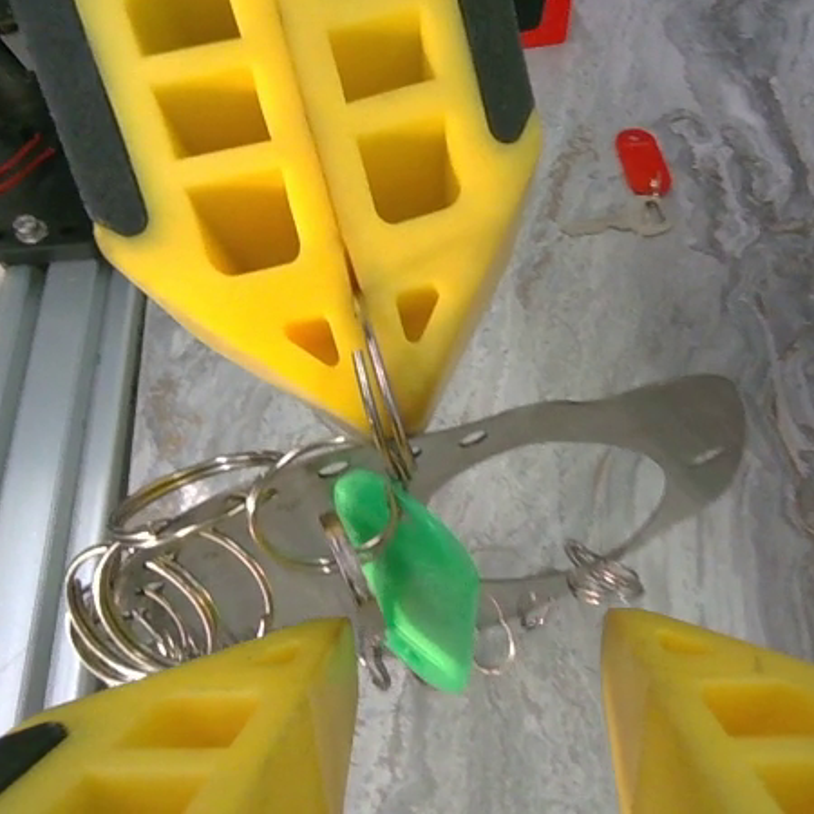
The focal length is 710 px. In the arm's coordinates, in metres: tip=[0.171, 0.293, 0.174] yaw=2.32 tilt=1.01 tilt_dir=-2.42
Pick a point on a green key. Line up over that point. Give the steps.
Green key: at (411, 583)
Spot straight below the gripper: (458, 755)
Gap right in the picture: about -0.010 m
Gap up in the picture: about 0.011 m
Picture right, in the arm's axes = (cos(yaw), sin(yaw)) = (cos(2.32), sin(2.32)) = (-0.681, 0.732)
Picture up, in the arm's axes = (-sin(yaw), cos(yaw)) = (-0.732, -0.681)
Move = gap right * picture right + gap up * picture up = -0.010 * (-0.681, 0.732) + 0.011 * (-0.732, -0.681) = (-0.001, -0.015) m
New position = tip + move = (0.171, 0.293) + (-0.001, -0.015) = (0.170, 0.278) m
Length of the move = sqrt((-0.001)^2 + (-0.015)^2) = 0.015 m
Already lined up (within 0.02 m)? 0.015 < 0.02, so yes
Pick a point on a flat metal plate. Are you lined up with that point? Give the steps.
Flat metal plate: at (697, 431)
Spot straight below the gripper: (458, 755)
Gap right in the picture: about 0.097 m
Gap up in the picture: about 0.116 m
Picture right, in the arm's axes = (cos(yaw), sin(yaw)) = (cos(2.32), sin(2.32)) = (-0.681, 0.732)
Picture up, in the arm's axes = (-sin(yaw), cos(yaw)) = (-0.732, -0.681)
Move = gap right * picture right + gap up * picture up = 0.097 * (-0.681, 0.732) + 0.116 * (-0.732, -0.681) = (-0.151, -0.008) m
New position = tip + move = (0.171, 0.293) + (-0.151, -0.008) = (0.020, 0.285) m
Length of the move = sqrt((-0.151)^2 + (-0.008)^2) = 0.151 m
Lined up (within 0.02 m)? 0.151 >= 0.02, so no
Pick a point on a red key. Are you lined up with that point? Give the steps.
Red key: at (639, 161)
Spot straight below the gripper: (458, 755)
Gap right in the picture: about 0.093 m
Gap up in the picture: about 0.267 m
Picture right, in the arm's axes = (cos(yaw), sin(yaw)) = (cos(2.32), sin(2.32)) = (-0.681, 0.732)
Picture up, in the arm's axes = (-sin(yaw), cos(yaw)) = (-0.732, -0.681)
Move = gap right * picture right + gap up * picture up = 0.093 * (-0.681, 0.732) + 0.267 * (-0.732, -0.681) = (-0.259, -0.114) m
New position = tip + move = (0.171, 0.293) + (-0.259, -0.114) = (-0.088, 0.179) m
Length of the move = sqrt((-0.259)^2 + (-0.114)^2) = 0.283 m
Lined up (within 0.02 m)? 0.283 >= 0.02, so no
